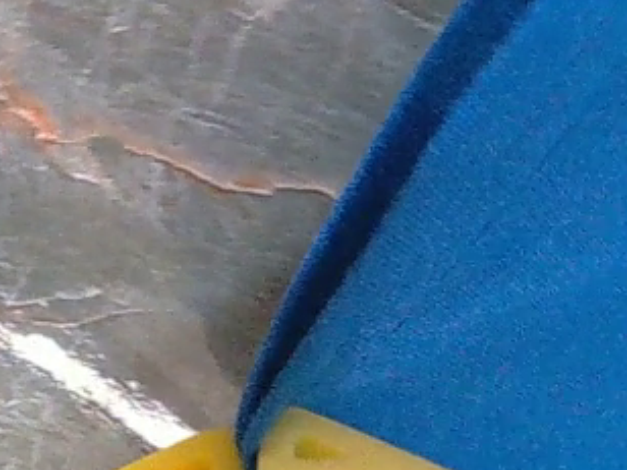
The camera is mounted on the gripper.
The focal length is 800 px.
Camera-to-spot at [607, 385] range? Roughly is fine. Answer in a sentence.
I'd say 14 cm.
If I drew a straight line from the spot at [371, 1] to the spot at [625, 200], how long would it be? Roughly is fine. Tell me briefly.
~5 cm
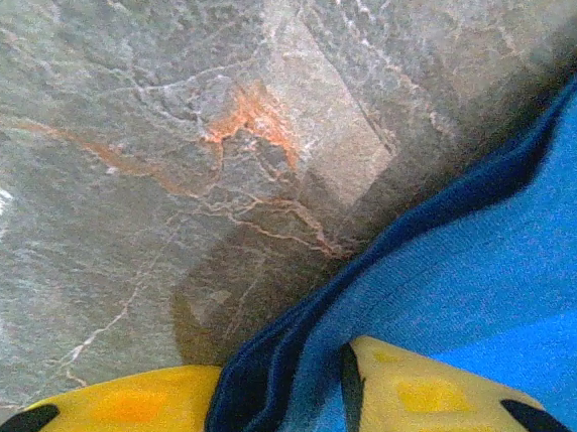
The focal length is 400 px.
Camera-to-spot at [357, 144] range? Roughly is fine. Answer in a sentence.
I'd say 7 cm.
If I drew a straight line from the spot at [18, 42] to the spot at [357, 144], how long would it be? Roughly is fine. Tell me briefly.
~6 cm
